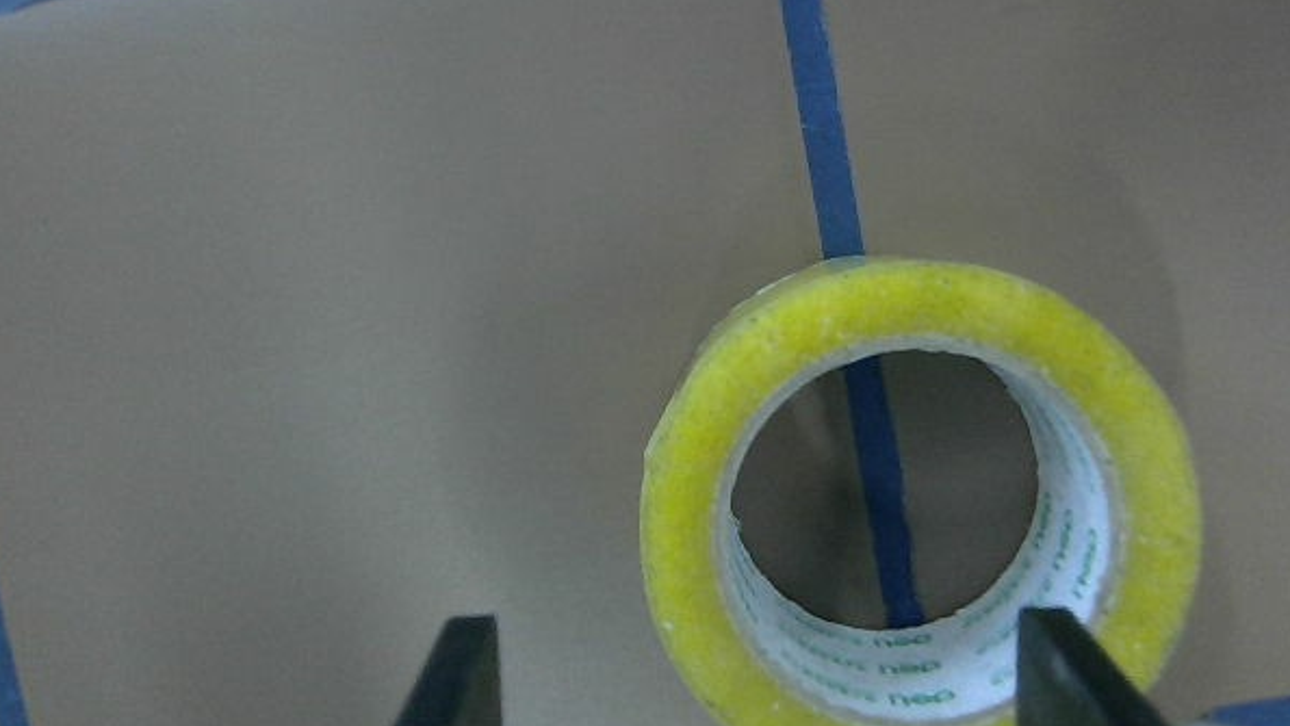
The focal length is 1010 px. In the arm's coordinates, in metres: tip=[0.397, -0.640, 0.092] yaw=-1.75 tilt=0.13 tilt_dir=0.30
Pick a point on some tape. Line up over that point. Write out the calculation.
Tape: at (879, 716)
Where the gripper would land: (751, 514)
Error right in the picture ≈ 0.025 m
Error up in the picture ≈ -0.032 m
Picture right, in the arm's axes = (cos(yaw), sin(yaw)) = (cos(-1.75), sin(-1.75)) = (-0.178, -0.984)
Picture up, in the arm's axes = (-sin(yaw), cos(yaw)) = (0.984, -0.178)
Move = error right · picture right + error up · picture up = 0.025 · (-0.178, -0.984) + (-0.032) · (0.984, -0.178) = (-0.036, -0.019) m
Goal = tip + move = (0.397, -0.640) + (-0.036, -0.019) = (0.361, -0.659) m
Distance to move = √((-0.036)² + (-0.019)²) = 0.041 m
Lined up before moving (within 0.02 m)? 0.041 ≥ 0.02, so no
